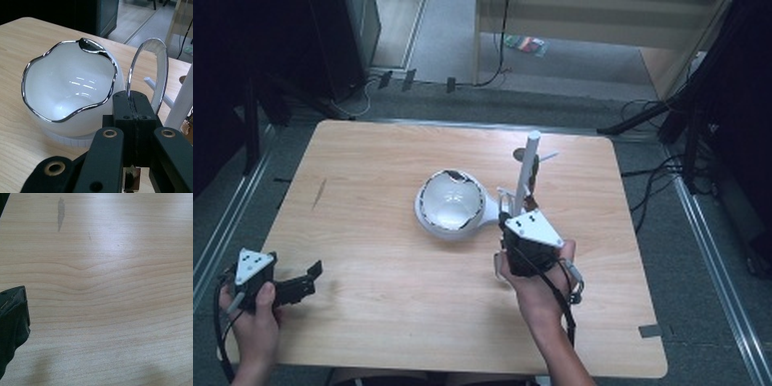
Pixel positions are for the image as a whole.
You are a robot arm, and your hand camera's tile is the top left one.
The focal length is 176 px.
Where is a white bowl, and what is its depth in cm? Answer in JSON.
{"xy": [67, 84], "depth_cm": 27.6}
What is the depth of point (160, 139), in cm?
6.9
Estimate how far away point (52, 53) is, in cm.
25.3
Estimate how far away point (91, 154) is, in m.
0.060
